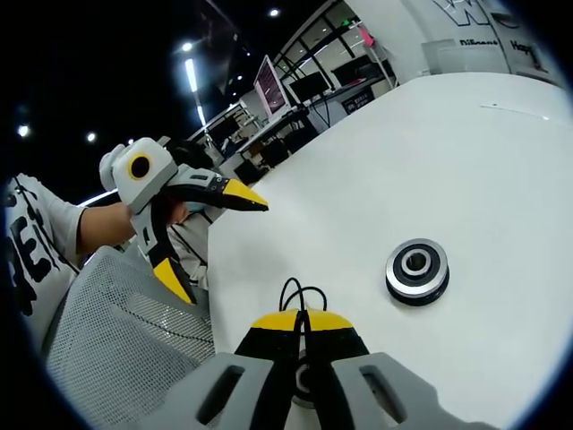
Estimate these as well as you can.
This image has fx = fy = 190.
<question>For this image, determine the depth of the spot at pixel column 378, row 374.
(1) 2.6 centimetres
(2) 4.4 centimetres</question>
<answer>2</answer>
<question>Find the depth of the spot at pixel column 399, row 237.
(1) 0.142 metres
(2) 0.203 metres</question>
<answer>1</answer>
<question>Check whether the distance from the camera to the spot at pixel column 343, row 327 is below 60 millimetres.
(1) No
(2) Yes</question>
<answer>1</answer>
